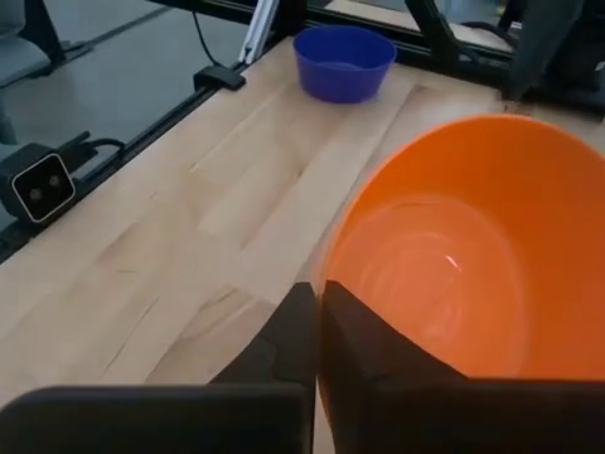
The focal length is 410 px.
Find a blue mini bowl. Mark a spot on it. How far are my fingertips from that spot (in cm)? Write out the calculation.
Where the fingertips would meet: at (316, 301), depth ≈ 10.9 cm
Blue mini bowl: at (345, 54), depth ≈ 51.5 cm
Ahead = object depth − fingertip depth = 51.5 − 10.9 = 40.6 cm
Right of the fingertips ≈ 7.7 cm
Down from the fingertips ≈ -24.1 cm
Total distance = √(ahead² + right² + down²) = √(40.6² + 7.7² + (-24.1)²) = 47.8 cm
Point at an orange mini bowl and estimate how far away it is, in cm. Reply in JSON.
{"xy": [497, 247], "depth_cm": 15.1}
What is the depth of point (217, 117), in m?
0.44
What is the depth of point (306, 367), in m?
0.06
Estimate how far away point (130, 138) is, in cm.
41.1
